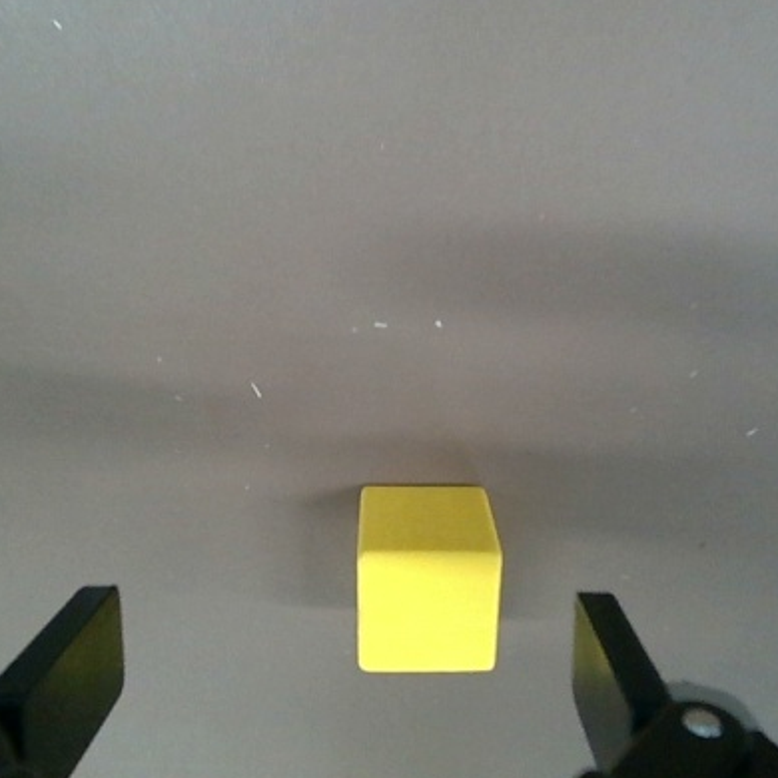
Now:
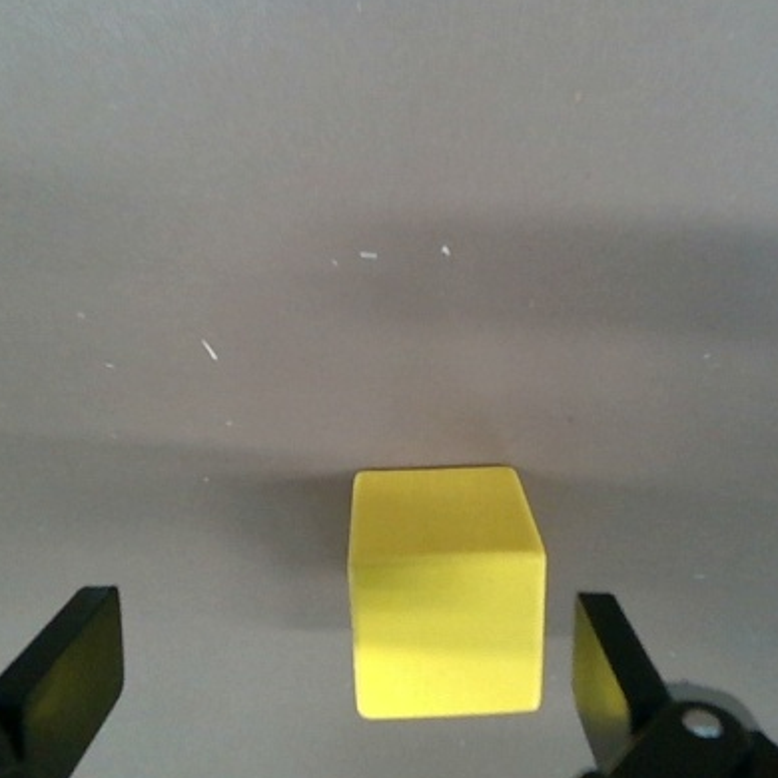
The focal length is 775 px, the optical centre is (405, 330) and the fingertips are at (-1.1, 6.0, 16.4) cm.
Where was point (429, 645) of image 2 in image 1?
[414, 618]
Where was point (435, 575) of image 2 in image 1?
[421, 568]
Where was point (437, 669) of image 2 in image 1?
[420, 638]
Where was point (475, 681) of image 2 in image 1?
[447, 647]
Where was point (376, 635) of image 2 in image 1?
[374, 611]
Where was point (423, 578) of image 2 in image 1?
[411, 569]
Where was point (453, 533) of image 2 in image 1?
[435, 536]
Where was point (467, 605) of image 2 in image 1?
[443, 591]
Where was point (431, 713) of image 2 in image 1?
[414, 669]
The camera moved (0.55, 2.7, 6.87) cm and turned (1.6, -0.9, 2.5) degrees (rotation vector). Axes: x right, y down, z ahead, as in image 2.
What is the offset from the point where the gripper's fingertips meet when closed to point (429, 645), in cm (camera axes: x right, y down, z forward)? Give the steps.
In image 1: (414, 618)
Lens distortion: small, but the shift is too small to rely on once the turn is undone
Depth ≈ 19.5 cm
Right of the camera = (x - centre x) · depth / focal length = (429 - 405) · 19.5 / 775 = 0.6 cm
Down from the camera = (y - centre y) · depth / focal length = (645 - 330) · 19.5 / 775 = 7.9 cm
Offset = (right, down, depth) - fingertips = (0.6, 7.9, 19.5) - (-1.1, 6.0, 16.4) = (1.7, 1.9, 3.1) cm
Between the fingers? no
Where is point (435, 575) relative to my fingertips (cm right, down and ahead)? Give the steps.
In image 1: (421, 568)
Lens distortion: small
With the camera's turn undone = (421, 568) rotated by (-1.6, 0.9, -2.5) degrees = (444, 591)
Shift in y = 591 - 575 = 16 px
Pixels from centre = 591 - 330 = 261 px
Depth = (focal length · move down - pixels from centre · move ahead) / shift = (775 · 2.7 - 261 · 6.87) / 16 = (2092.5 - 1793.07) / 16 = 299.43 / 16 = 18.7 cm
Right of the camera = (x - centre x) · depth / focal length = (435 - 405) · 18.7 / 775 = 0.7 cm
Down from the camera = (y - centre y) · depth / focal length = (575 - 330) · 18.7 / 775 = 5.9 cm
Offset = (right, down, depth) - fingertips = (0.7, 5.9, 18.7) - (-1.1, 6.0, 16.4) = (1.8, -0.1, 2.3) cm
Between the fingers? no
